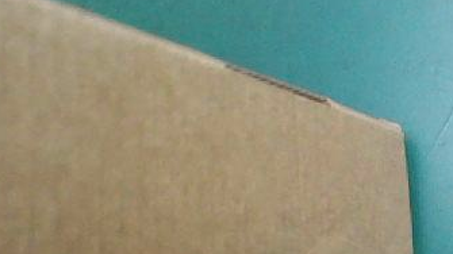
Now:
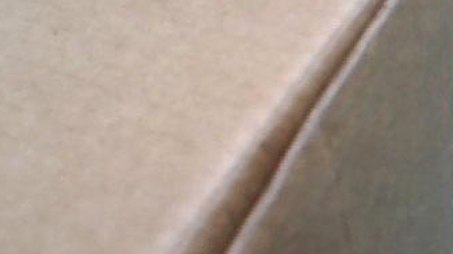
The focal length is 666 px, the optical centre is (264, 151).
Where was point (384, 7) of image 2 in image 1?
moved
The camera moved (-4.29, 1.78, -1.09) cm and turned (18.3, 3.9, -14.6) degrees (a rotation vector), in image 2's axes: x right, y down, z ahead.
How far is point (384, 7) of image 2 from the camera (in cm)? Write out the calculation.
Match in image 1: it moved, so can't triangulate
Depth: about 10.0 cm
